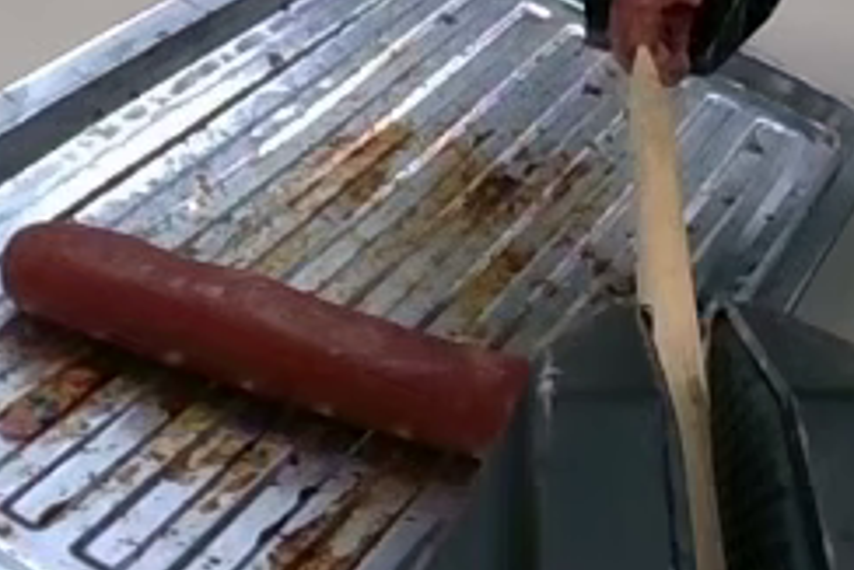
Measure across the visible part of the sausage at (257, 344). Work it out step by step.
Actual size ≈ 1.6 cm
Endpoints: (244, 387), (276, 284)
Size in pixels = √((276 − 244)² + (387 − 284)²) = 108 px
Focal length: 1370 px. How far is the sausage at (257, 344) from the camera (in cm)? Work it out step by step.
Distance = focal length × actual size / size in pixels = 1370 × 1.6 / 108 = 20.3 cm
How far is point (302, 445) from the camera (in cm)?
20.0
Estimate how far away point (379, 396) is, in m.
0.200
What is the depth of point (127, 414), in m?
0.197
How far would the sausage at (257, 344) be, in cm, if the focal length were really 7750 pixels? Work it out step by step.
Distance = focal length × actual size / size in pixels = 7750 × 1.6 / 108 = 114.8 cm
